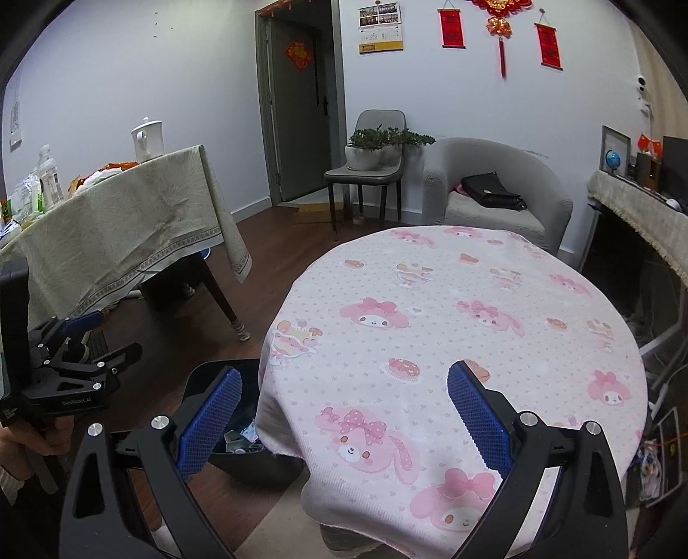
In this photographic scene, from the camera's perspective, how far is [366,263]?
369mm

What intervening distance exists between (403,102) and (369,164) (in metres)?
0.541

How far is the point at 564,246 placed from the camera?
1.297 meters

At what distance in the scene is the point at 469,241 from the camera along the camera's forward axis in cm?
41.4

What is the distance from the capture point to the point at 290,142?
228.3 centimetres

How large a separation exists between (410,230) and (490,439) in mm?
424

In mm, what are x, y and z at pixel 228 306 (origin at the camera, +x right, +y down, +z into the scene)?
(-419, 62, 900)

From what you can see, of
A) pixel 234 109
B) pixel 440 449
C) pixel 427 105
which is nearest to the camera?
pixel 440 449

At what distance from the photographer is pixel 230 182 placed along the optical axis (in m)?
1.975

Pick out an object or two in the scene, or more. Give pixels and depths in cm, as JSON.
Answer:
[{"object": "grey armchair", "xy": [494, 188], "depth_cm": 114.6}, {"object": "white kettle", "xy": [147, 139], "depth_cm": 44.4}, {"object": "round table", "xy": [494, 274], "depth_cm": 33.1}, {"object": "beige-clothed table", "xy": [129, 219], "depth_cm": 45.7}, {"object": "chair", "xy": [365, 176], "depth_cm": 135.3}, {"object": "round worktop", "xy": [430, 274], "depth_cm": 33.9}]

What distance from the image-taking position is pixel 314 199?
2470 mm

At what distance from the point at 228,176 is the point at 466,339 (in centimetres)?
224.9

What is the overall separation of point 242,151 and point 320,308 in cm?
222.9

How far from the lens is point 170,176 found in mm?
513

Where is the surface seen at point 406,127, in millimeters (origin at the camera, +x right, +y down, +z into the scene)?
(413, -1062, 1456)

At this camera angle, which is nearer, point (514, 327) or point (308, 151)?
point (514, 327)

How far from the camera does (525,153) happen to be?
109.7 centimetres

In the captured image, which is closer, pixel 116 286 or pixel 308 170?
pixel 116 286
